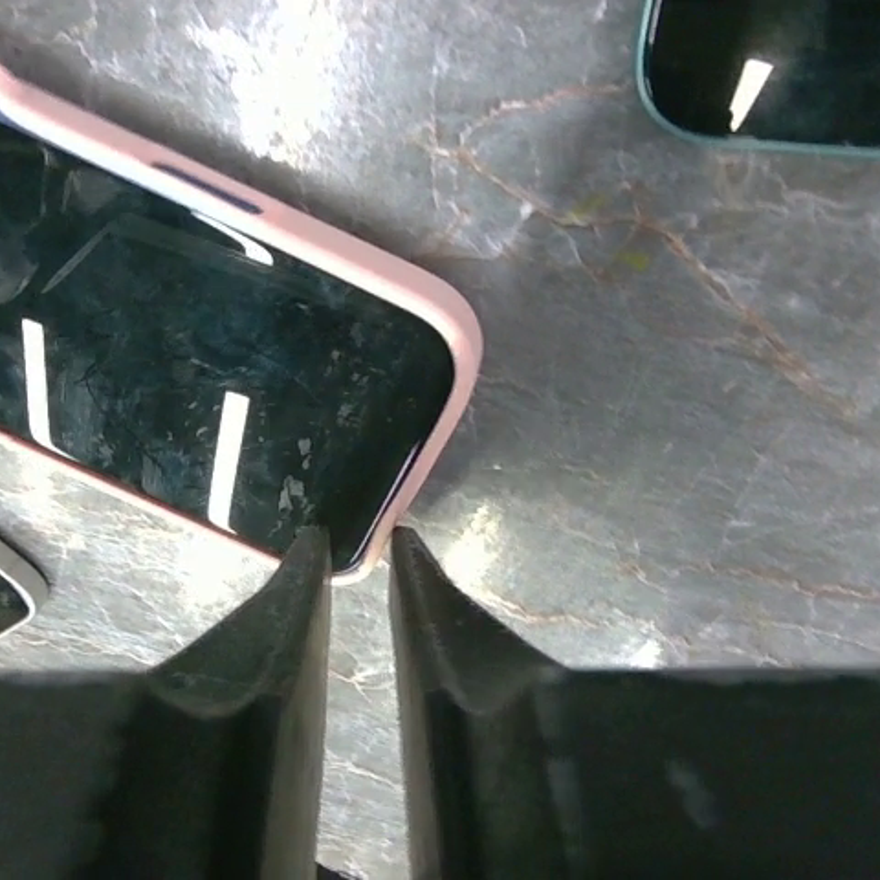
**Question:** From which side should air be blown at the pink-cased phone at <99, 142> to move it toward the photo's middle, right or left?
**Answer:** Left

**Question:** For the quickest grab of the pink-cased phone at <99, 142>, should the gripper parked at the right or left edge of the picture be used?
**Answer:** Left

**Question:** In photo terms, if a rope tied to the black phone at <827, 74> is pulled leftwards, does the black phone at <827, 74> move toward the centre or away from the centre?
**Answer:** Toward the centre

